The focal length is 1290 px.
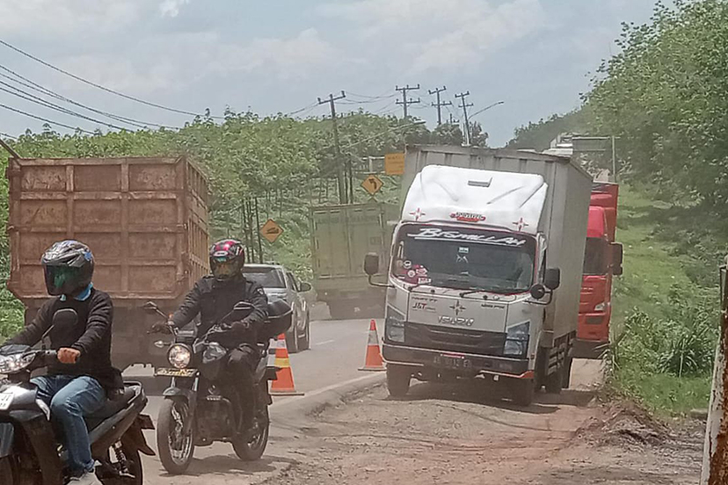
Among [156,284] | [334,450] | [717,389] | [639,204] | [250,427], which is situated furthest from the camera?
[639,204]

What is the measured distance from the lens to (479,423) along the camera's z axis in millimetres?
15457

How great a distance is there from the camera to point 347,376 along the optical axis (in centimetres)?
2094

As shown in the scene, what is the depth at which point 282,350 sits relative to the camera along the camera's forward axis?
17.5 m

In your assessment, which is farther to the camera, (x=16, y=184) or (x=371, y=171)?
(x=371, y=171)

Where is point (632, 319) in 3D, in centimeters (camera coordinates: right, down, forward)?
(515, 147, 2483)

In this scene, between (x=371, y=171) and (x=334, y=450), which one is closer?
(x=334, y=450)

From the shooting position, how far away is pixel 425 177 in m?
17.6

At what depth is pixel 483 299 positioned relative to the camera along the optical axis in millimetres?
16769

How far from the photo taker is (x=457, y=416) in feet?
51.5

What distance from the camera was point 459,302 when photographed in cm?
1678

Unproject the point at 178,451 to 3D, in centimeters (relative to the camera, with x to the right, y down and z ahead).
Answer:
(-145, 163, 1007)

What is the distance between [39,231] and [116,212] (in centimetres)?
118

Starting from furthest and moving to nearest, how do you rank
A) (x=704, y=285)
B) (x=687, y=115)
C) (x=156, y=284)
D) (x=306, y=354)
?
(x=687, y=115), (x=704, y=285), (x=306, y=354), (x=156, y=284)

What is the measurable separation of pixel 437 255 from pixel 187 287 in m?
3.54

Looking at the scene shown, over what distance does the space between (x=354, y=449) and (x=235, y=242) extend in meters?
3.03

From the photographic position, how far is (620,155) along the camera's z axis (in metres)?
74.2

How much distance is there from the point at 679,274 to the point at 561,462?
111 ft

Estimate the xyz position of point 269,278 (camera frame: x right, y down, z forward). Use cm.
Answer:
(-188, 73, 2566)

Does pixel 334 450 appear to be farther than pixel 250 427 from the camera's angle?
Yes

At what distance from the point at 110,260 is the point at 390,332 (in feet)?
13.3

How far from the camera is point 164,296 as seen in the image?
1773cm

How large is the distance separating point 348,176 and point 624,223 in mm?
14181
